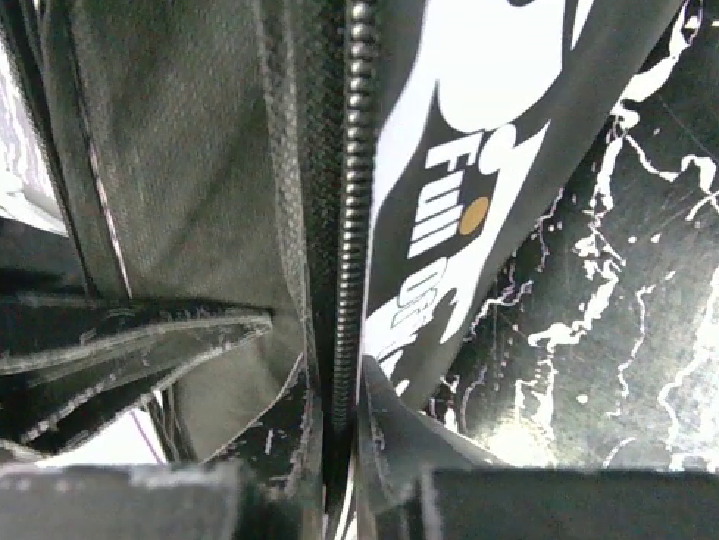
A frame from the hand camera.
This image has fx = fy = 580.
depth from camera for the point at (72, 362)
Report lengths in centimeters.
14.3 centimeters
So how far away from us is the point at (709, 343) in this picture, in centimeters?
20.8 centimeters
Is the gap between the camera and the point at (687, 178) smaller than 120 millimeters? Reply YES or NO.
NO
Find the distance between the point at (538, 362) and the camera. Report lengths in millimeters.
258 millimeters
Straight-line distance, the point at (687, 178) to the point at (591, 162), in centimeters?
3.4 centimeters
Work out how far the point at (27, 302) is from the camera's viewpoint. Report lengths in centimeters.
13.5 centimeters
